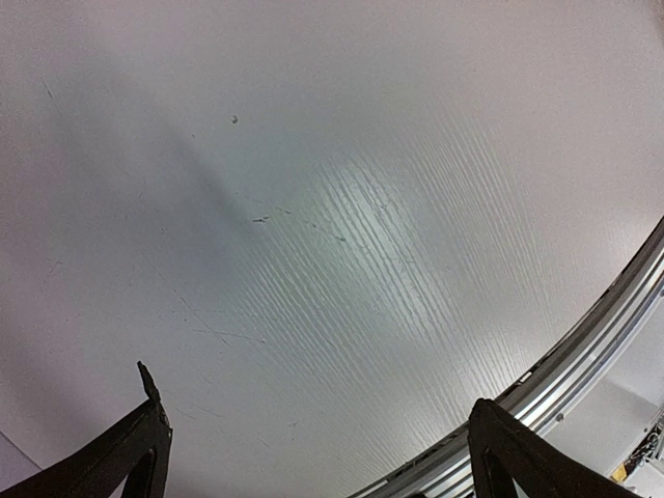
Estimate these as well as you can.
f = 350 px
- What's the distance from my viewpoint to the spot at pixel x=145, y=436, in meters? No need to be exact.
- It's roughly 0.08 meters from the lens.
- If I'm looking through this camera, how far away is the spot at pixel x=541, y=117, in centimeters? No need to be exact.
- It's 24 centimeters away.
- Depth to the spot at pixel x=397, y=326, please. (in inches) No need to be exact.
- That's 10 inches.
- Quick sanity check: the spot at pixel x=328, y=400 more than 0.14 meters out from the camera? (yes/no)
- Yes
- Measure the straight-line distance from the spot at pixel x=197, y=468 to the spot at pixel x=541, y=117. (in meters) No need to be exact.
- Just about 0.41 meters.
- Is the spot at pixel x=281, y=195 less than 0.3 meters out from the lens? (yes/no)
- Yes
